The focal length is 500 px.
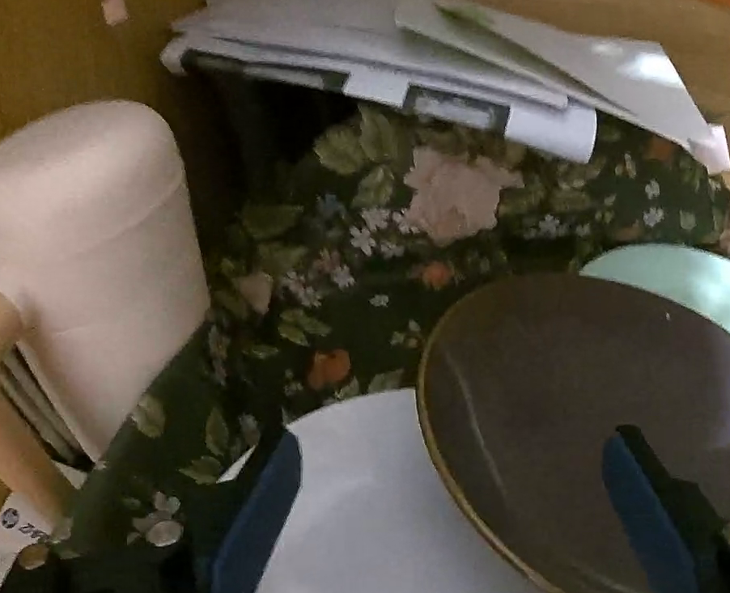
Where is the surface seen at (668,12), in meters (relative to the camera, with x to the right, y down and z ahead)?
(0.220, -0.222, 0.281)

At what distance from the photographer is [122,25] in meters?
0.185

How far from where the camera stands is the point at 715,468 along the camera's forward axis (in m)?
0.164

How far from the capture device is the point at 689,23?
11.02 inches

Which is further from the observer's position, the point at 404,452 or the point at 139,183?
the point at 404,452

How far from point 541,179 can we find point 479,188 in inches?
1.37

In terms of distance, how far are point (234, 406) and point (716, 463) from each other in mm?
209

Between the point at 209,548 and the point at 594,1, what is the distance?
1.300 ft

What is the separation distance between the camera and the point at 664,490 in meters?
0.077

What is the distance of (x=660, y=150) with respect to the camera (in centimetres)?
24.6

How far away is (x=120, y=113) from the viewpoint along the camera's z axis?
0.143m

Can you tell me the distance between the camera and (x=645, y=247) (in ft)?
0.962

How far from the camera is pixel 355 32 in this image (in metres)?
0.216

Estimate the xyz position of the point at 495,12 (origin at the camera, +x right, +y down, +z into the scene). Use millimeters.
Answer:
(77, -185, 276)

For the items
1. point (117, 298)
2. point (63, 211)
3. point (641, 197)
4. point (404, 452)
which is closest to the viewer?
point (63, 211)

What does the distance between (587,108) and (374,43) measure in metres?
0.103

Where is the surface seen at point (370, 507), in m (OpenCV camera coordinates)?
(0.000, 0.081, 0.179)

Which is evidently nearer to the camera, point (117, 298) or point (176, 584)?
point (176, 584)

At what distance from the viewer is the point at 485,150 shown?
24.4 centimetres

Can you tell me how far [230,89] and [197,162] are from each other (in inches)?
2.27

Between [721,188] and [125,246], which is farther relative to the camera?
[721,188]

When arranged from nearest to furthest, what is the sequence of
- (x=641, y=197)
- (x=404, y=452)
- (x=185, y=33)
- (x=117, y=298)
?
1. (x=117, y=298)
2. (x=404, y=452)
3. (x=185, y=33)
4. (x=641, y=197)

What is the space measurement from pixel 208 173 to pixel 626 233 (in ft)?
0.842
